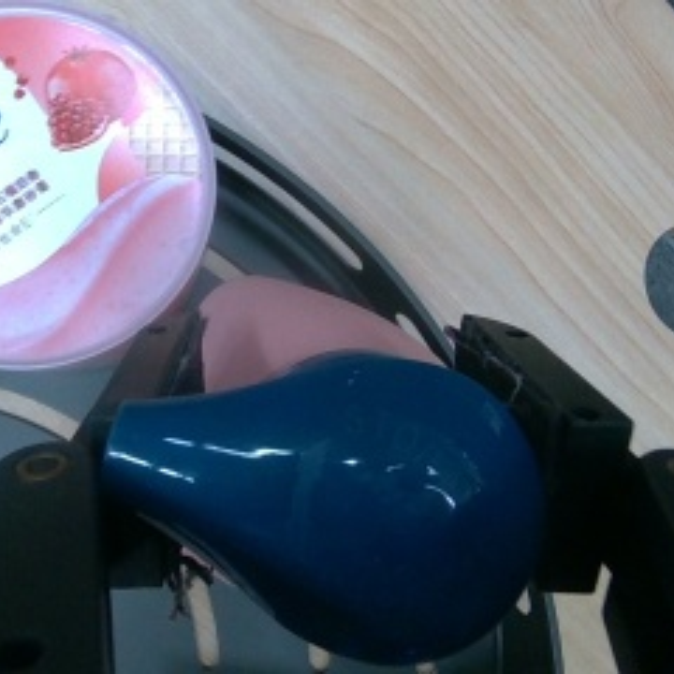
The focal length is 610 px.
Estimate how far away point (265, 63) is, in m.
0.240
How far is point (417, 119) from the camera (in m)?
0.247
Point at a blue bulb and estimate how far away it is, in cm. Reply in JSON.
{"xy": [341, 476], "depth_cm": 6.9}
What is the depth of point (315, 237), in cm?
22.6
